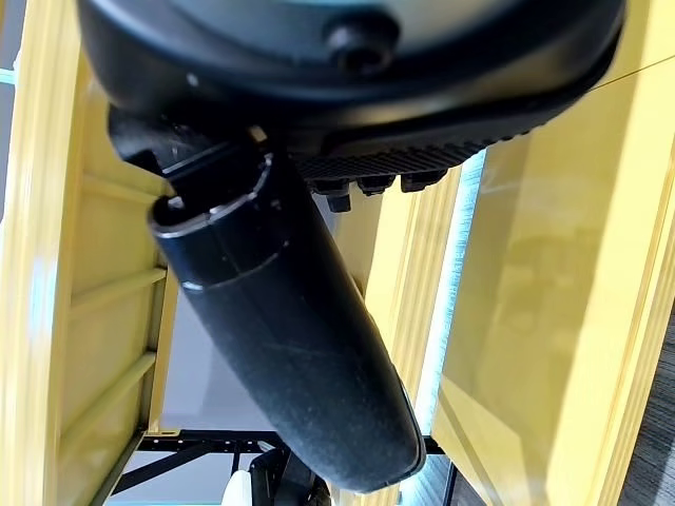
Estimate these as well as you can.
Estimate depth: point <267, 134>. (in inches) 2.3
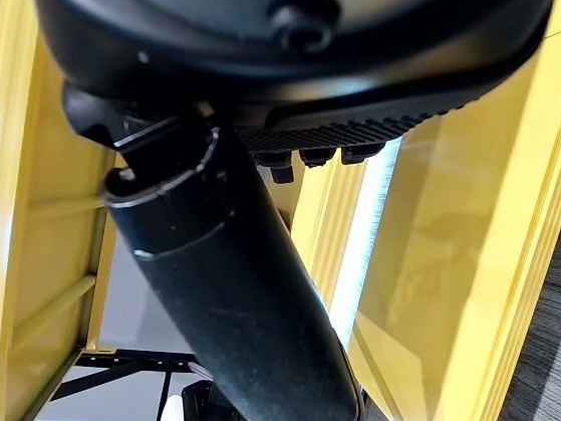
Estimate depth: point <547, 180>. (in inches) 19.2
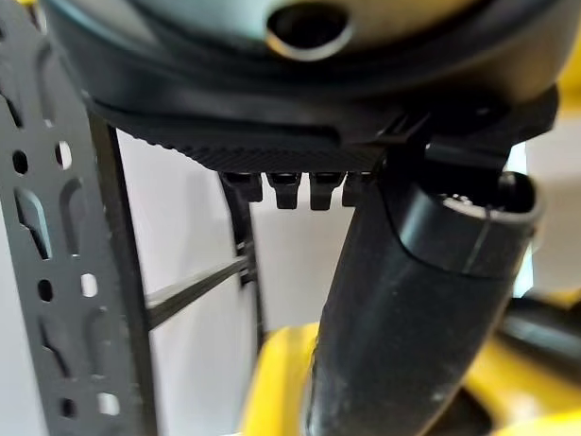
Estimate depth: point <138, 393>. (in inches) 5.6
